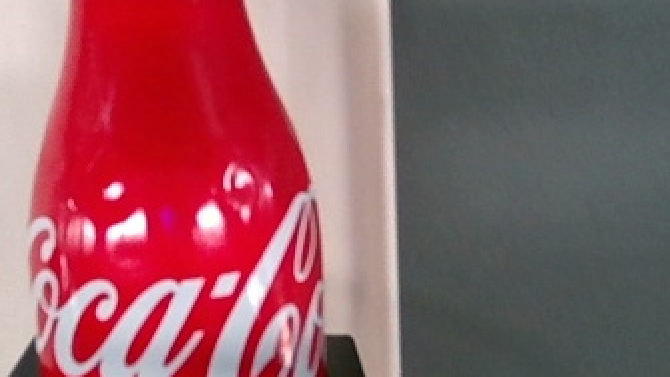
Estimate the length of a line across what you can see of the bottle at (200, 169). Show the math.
Real span ≈ 4.3 cm
Edges: (37, 179), (303, 164)
Apparent span = √((303 − 37)² + (179 − 164)²) = 266 px
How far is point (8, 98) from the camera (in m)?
0.198
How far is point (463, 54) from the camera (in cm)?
19.9
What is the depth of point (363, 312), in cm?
20.7
